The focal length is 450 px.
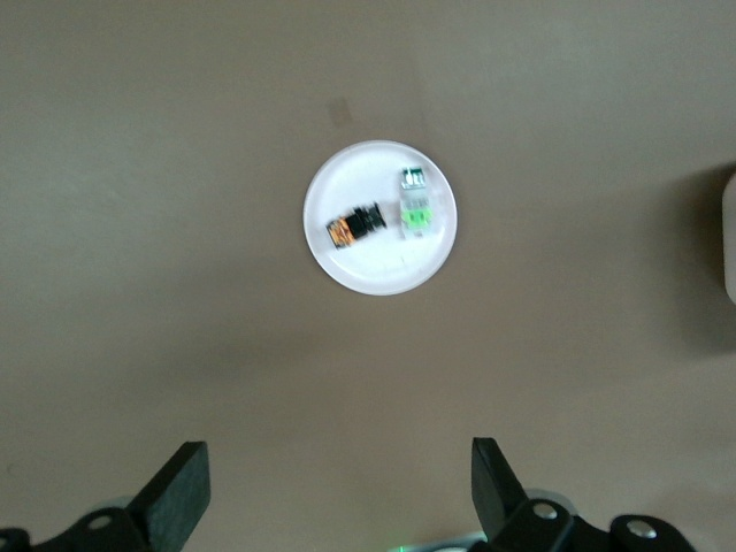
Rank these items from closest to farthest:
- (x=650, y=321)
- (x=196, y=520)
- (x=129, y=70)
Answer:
(x=196, y=520) < (x=129, y=70) < (x=650, y=321)

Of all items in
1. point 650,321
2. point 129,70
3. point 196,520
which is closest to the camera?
point 196,520

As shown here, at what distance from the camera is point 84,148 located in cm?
53.2

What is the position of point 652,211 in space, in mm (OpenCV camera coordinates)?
(355, -88, 558)

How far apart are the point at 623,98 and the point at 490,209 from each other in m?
0.20

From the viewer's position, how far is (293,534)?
672 millimetres

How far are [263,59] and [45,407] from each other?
0.55 metres

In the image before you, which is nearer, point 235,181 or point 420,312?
point 235,181

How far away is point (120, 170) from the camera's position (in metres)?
0.54

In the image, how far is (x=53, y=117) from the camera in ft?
1.72

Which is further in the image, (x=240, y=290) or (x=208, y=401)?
(x=208, y=401)

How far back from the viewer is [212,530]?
669 millimetres

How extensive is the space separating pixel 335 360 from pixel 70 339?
1.164ft

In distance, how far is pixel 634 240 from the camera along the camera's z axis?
56.7cm

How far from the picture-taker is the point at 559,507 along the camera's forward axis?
104 millimetres

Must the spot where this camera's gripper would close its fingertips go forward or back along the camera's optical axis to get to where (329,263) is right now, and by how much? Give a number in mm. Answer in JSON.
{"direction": "forward", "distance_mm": 400}

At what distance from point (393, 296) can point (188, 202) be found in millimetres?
283

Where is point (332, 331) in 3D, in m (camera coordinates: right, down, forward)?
(-0.051, 0.067, 0.593)

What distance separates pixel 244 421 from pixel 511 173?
48.7cm

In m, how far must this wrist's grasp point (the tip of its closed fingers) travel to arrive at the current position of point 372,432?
0.49

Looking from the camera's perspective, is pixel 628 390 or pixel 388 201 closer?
pixel 388 201

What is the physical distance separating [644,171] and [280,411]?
56.7 centimetres

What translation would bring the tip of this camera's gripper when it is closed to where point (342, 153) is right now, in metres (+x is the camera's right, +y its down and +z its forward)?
(-0.025, -0.213, 0.363)

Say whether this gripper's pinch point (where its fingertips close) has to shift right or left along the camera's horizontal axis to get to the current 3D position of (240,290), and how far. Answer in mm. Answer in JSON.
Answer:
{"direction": "left", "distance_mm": 159}

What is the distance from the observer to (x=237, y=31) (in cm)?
50.2

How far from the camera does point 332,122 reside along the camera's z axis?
0.53m

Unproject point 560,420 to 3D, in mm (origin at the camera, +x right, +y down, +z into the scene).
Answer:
(268, 198, 629)
